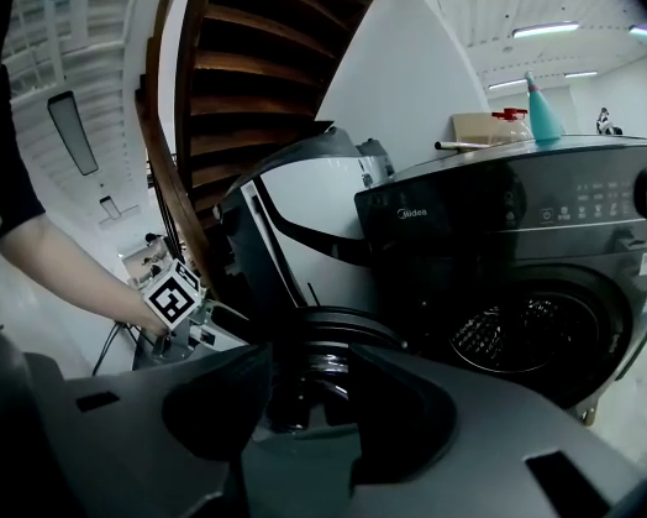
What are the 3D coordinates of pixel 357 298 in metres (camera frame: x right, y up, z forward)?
(0.122, -0.142, 0.662)

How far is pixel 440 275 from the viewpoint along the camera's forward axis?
0.29m

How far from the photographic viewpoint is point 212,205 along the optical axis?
1458 mm

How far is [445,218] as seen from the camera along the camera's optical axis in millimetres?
244

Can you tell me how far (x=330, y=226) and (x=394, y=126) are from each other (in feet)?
4.38

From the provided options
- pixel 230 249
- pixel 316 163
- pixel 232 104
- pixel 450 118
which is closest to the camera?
pixel 316 163

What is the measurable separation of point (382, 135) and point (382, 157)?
411 millimetres

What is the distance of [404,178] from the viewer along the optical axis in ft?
0.90

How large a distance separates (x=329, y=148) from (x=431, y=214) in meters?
0.44

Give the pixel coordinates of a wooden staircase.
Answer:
(230, 71)

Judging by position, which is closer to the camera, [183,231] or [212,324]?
[212,324]

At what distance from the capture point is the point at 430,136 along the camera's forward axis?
122.5 centimetres

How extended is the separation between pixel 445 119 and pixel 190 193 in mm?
2053

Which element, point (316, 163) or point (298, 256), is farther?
point (298, 256)

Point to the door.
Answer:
[327, 343]

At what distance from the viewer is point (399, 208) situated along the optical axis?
0.28m

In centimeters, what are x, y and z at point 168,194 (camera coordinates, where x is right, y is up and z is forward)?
(-113.0, 47.5, 106.2)

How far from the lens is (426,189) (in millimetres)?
244

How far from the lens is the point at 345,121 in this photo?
144.8 centimetres
